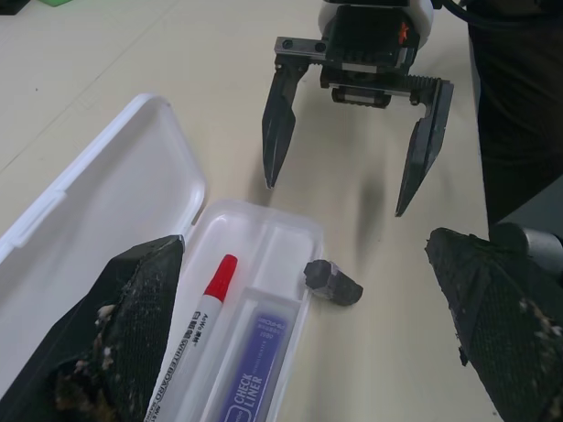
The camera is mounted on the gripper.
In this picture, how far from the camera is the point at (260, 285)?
25.9 centimetres or so.
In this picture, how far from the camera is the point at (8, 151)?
36.3 centimetres or so.
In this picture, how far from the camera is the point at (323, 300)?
25.4 centimetres or so.
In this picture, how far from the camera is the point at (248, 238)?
28.5 centimetres or so.
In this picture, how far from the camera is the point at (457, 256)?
8.7 centimetres or so.
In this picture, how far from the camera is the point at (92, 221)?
18.6 centimetres or so.
